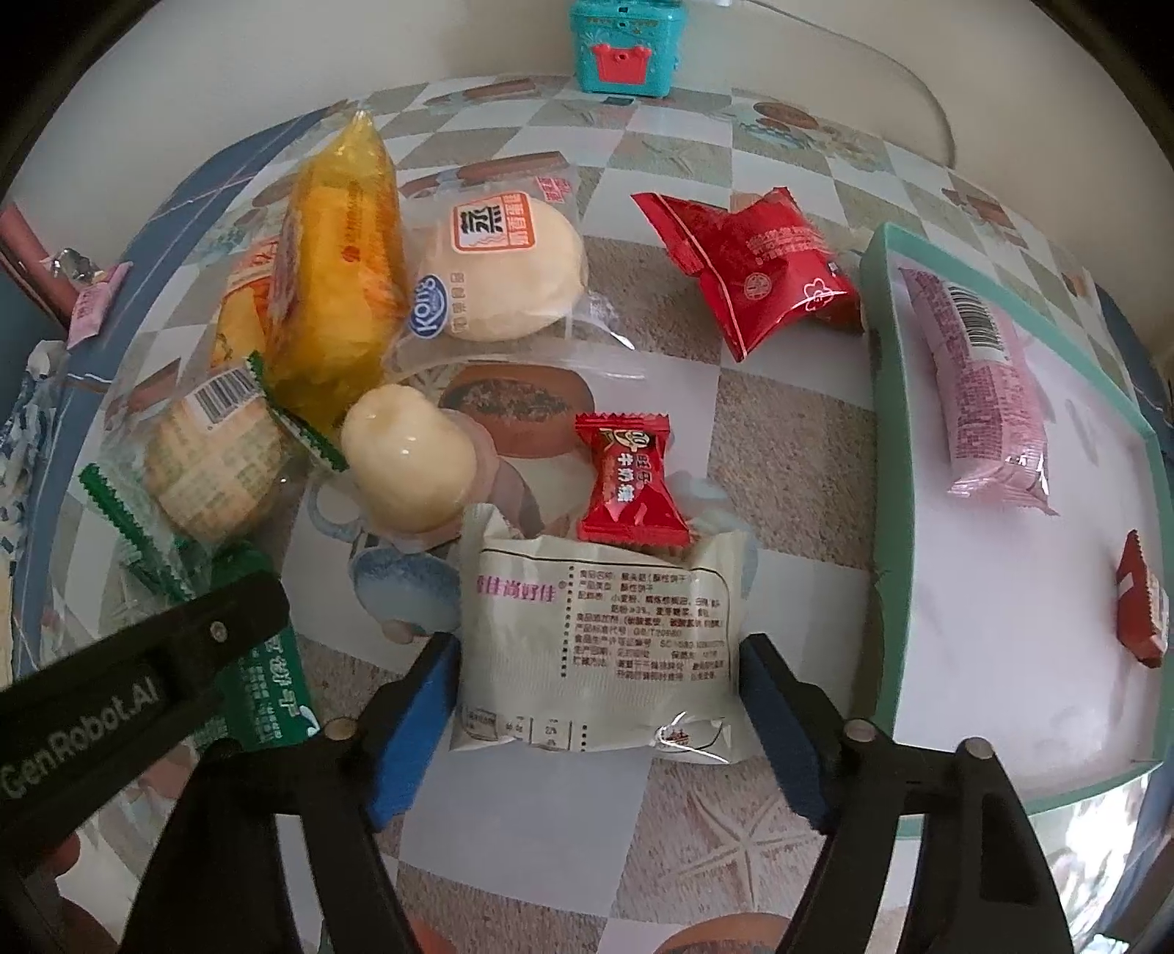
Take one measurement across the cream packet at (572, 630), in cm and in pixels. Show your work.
Real span: about 6.8 cm
Opposite edges: (462, 625), (738, 640)
Span in the image = sqrt((738 - 462)^2 + (640 - 625)^2) = 276 px
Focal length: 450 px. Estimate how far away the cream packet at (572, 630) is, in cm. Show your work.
Depth = focal length * real span / span in the image = 450 * 6.8 / 276 = 11.1 cm
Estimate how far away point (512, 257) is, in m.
0.12
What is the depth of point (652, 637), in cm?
10.3
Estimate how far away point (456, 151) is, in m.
0.20
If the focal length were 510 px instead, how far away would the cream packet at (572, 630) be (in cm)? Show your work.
Depth = focal length * real span / span in the image = 510 * 6.8 / 276 = 12.6 cm
